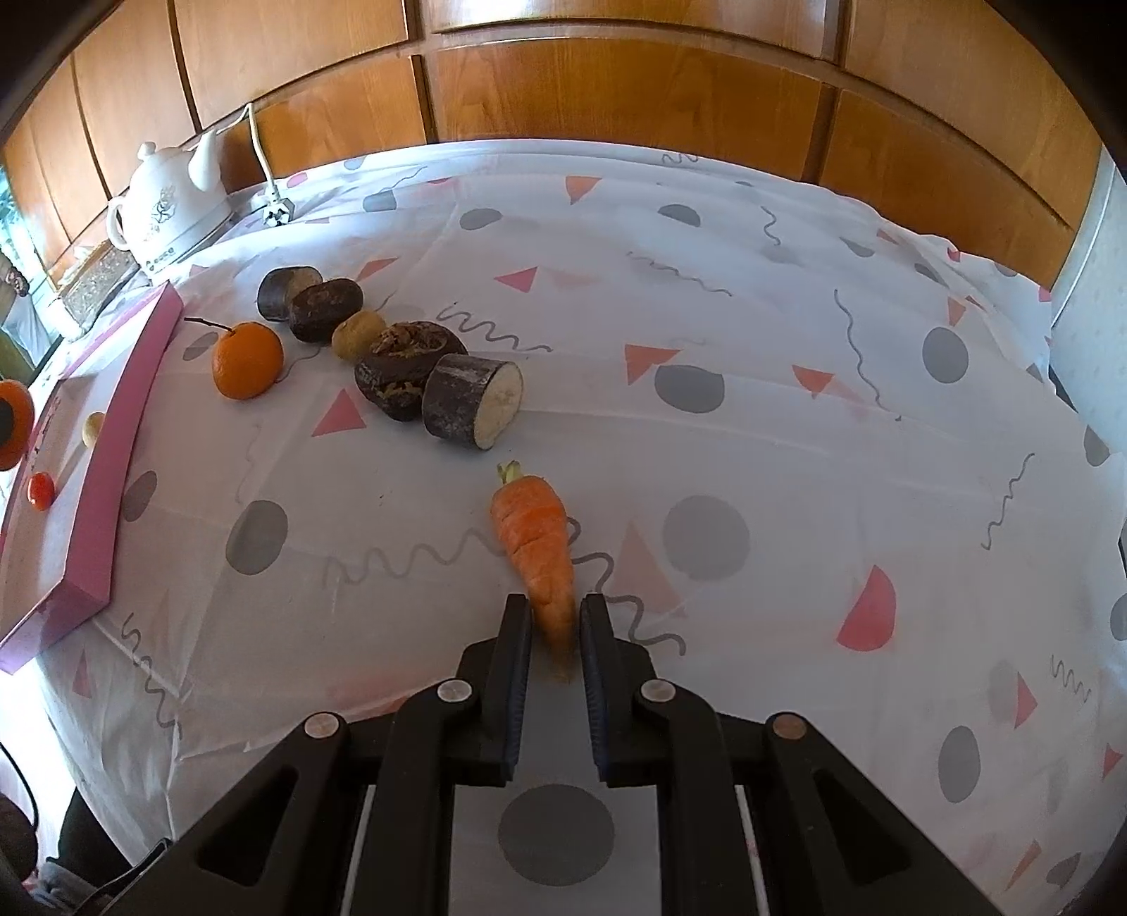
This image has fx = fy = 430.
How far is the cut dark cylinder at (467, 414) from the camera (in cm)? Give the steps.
Physical size ≈ 3.1 cm
Endpoints: (461, 446), (480, 357)
Size in pixels = √((480 − 461)² + (446 − 357)²) = 91 px
Depth = focal length × physical size ÷ size in pixels = 430 × 3.1 ÷ 91 = 14.6 cm
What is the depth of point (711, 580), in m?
0.127
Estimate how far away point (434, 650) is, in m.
0.118
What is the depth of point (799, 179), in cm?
28.2
